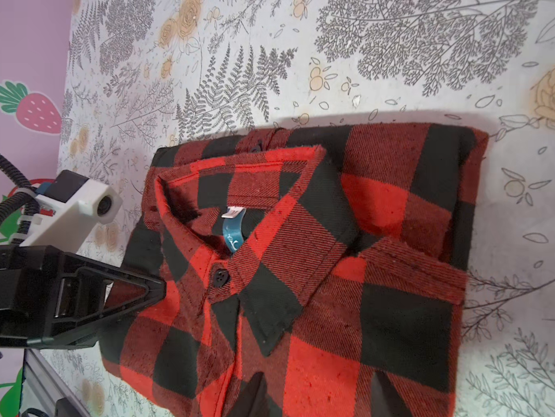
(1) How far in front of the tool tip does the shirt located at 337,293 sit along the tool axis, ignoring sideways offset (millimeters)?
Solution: 56 millimeters
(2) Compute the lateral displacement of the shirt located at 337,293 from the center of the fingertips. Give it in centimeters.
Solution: right 1.2 centimeters
